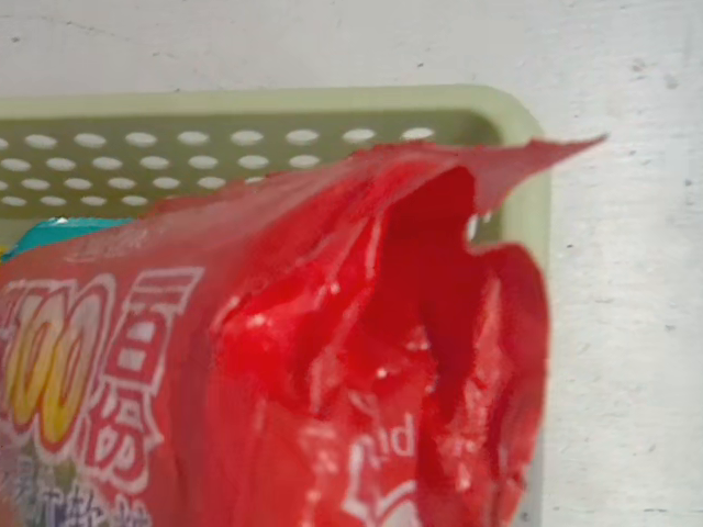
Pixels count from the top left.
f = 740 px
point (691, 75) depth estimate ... 29.6 cm
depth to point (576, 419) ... 27.4 cm
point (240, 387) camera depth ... 8.4 cm
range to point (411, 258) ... 10.3 cm
